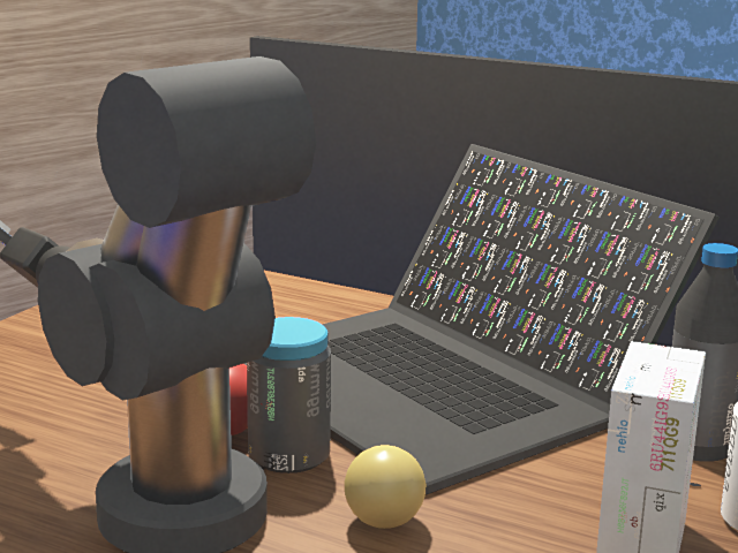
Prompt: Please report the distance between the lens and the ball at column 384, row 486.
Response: Its depth is about 94.0 cm.

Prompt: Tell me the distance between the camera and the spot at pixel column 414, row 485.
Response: Estimated at 94.9 cm.

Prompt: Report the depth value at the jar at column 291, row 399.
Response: Close to 102.9 cm.

